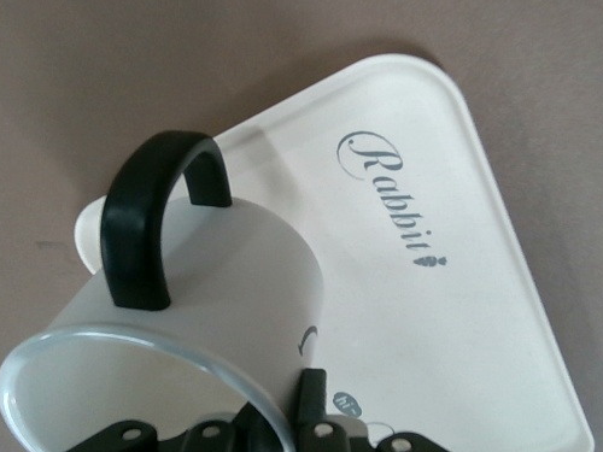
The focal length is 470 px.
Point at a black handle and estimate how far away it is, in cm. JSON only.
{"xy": [148, 223], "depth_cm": 11.5}
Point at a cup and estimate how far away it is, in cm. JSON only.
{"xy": [223, 289], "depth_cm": 13.9}
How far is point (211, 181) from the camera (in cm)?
16.2
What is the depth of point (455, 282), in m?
0.255
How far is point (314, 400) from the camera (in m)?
0.137
